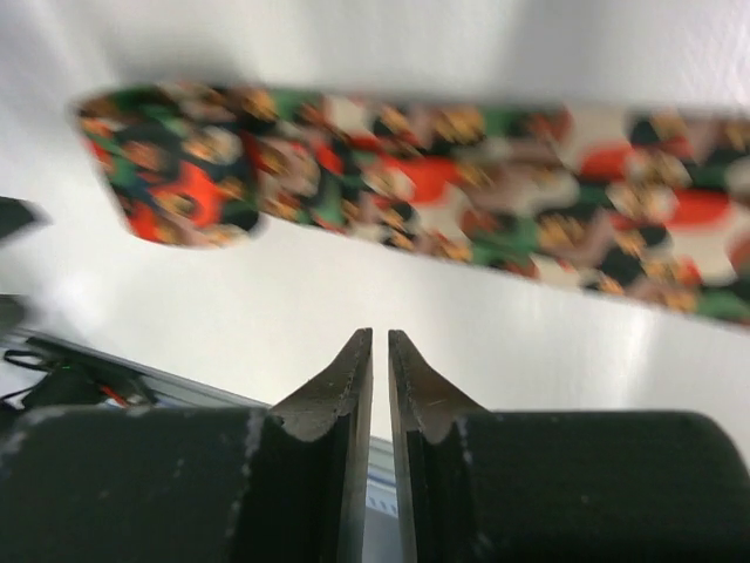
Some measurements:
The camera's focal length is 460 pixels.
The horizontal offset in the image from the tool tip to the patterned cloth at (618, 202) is 0.089 metres right.
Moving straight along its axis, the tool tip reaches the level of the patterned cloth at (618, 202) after 0.038 metres.
